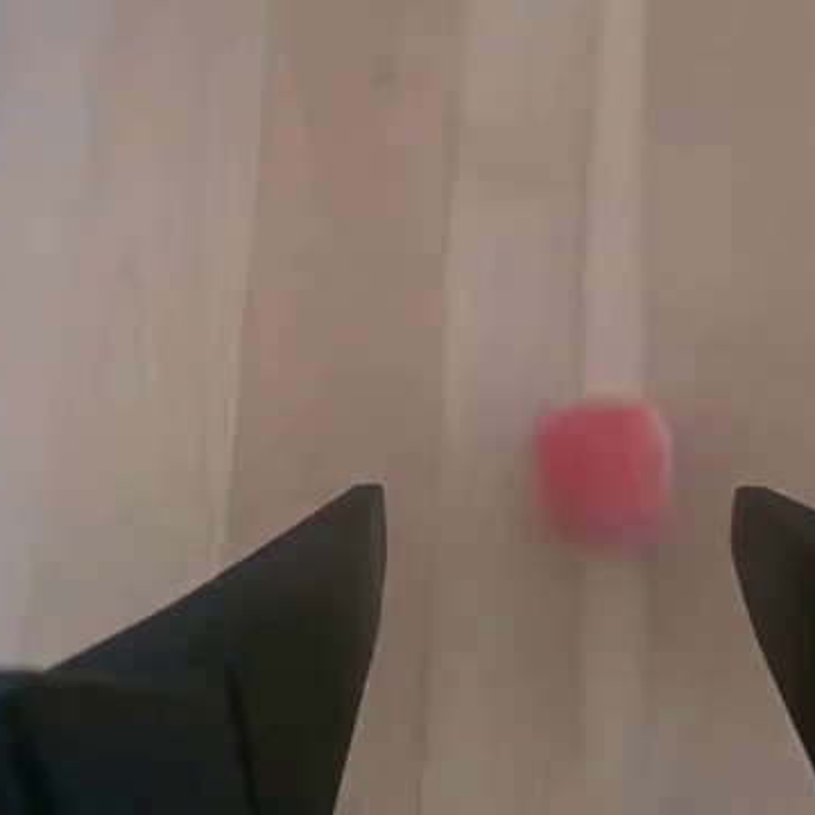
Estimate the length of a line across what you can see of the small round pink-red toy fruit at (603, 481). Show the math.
Real span ≈ 3.5 cm
Opposite edges: (603, 399), (603, 548)
Span in the image = 548 − 399 = 149 px
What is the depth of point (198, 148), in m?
0.193
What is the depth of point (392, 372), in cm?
18.1
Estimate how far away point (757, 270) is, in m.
0.180
